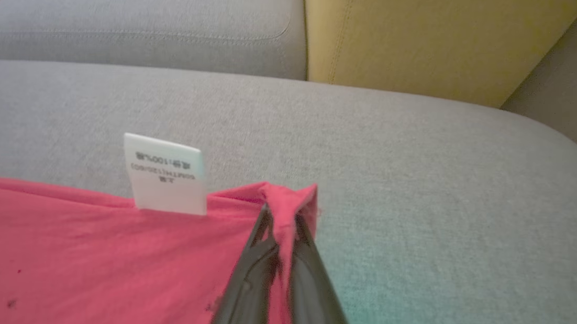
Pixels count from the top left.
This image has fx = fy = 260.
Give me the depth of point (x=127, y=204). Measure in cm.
13 centimetres
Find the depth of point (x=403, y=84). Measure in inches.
15 inches
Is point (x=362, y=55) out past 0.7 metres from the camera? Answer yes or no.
no
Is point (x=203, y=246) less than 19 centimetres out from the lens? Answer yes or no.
yes
